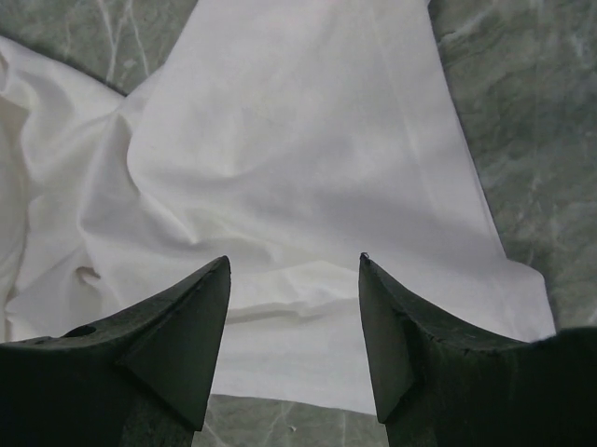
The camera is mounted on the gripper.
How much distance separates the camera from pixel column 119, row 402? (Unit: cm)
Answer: I'd estimate 6.4 centimetres.
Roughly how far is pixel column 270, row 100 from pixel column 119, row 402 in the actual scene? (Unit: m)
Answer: Approximately 0.184 metres.
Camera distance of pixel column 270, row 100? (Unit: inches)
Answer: About 8.5 inches.
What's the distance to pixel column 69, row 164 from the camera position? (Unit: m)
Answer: The camera is 0.278 metres from pixel column 69, row 164.
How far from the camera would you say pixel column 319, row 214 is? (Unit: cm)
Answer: Roughly 23.6 centimetres from the viewpoint.
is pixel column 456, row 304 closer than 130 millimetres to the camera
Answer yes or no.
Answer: no
